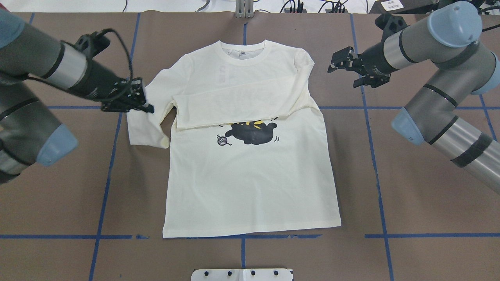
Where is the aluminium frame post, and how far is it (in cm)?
(244, 8), 99.2 cm
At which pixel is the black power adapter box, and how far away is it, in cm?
(398, 6), 110.9 cm
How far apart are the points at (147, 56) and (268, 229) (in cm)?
71.8
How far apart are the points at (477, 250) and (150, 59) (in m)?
1.163
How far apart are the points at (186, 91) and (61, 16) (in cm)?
59.3
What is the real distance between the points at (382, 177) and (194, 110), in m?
0.622
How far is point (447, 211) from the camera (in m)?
0.790
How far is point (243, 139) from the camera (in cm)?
85.6
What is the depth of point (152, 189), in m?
0.799
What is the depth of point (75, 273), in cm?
71.8
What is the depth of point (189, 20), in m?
1.028
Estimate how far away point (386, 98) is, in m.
0.919
